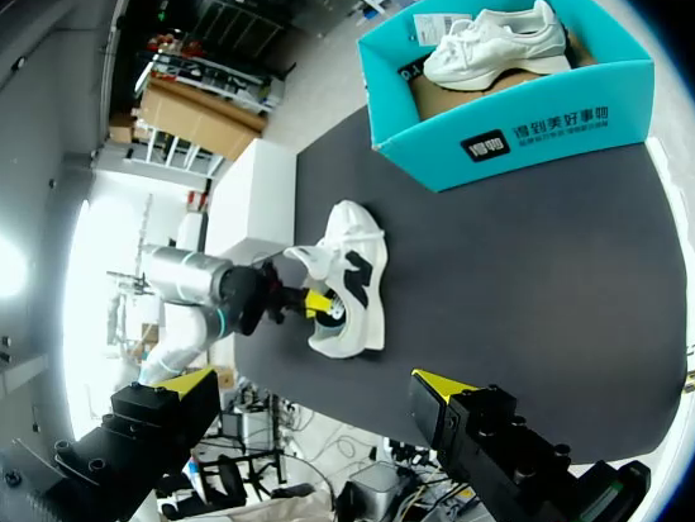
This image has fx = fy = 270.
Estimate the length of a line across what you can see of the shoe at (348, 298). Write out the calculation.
Actual size ≈ 24.6 cm
Opposite edges: (328, 220), (362, 350)
Size in the image = √((362 − 328)² + (350 − 220)²) = 134 px
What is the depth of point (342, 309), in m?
0.435
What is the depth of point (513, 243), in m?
0.285
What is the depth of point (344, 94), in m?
1.865
